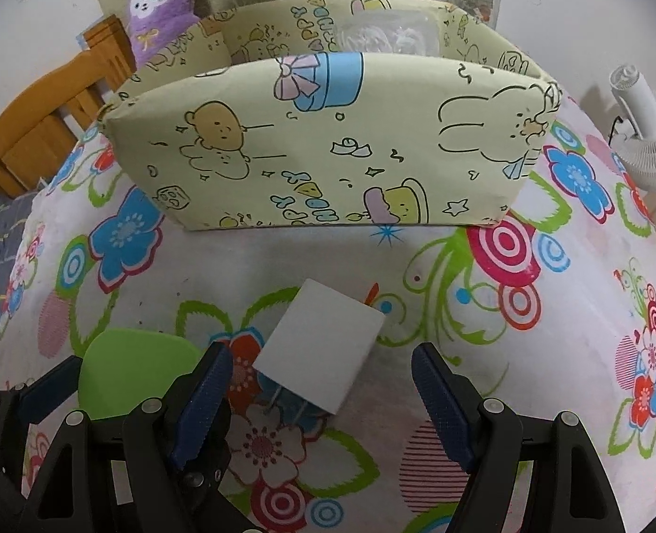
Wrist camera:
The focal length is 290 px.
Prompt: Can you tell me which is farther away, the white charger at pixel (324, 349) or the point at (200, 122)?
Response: The white charger at pixel (324, 349) is further away.

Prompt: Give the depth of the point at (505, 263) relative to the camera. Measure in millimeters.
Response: Depth: 145mm.

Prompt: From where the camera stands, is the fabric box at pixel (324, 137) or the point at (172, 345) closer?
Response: Going with the fabric box at pixel (324, 137).

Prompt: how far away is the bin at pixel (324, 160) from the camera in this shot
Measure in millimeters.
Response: 111mm or so.

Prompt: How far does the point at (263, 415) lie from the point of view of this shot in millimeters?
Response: Maybe 121mm.

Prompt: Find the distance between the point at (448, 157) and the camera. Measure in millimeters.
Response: I'd estimate 104mm.

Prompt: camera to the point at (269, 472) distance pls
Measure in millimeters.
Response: It's about 108mm away.

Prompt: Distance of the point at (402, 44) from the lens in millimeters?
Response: I'd estimate 116mm.

